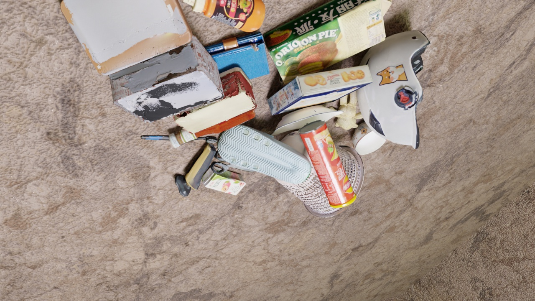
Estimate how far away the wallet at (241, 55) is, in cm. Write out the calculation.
Endpoints: (205, 48), (262, 35)
Real size: about 12.3 cm
Size in the image = sqrt((262 - 205)^2 + (48 - 35)^2) = 58 px
Focal length: about 380 px
Depth = focal length * real size / size in the image = 380 * 12.3 / 58 = 80.6 cm
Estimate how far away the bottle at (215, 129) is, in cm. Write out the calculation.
Endpoints: (169, 141), (255, 113)
Real size: about 21.0 cm
Size in the image = sqrt((255 - 169)^2 + (141 - 113)^2) = 90 px
Depth = focal length * real size / size in the image = 380 * 21.0 / 90 = 88.7 cm
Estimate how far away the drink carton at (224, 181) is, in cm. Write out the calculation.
Endpoints: (203, 174), (244, 186)
Real size: about 11.9 cm
Size in the image = sqrt((244 - 203)^2 + (186 - 174)^2) = 43 px
Depth = focal length * real size / size in the image = 380 * 11.9 / 43 = 105.2 cm
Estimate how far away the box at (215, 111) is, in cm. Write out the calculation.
Endpoints: (182, 128), (243, 71)
Real size: about 17.6 cm
Size in the image = sqrt((243 - 182)^2 + (128 - 71)^2) = 83 px
Depth = focal length * real size / size in the image = 380 * 17.6 / 83 = 80.6 cm
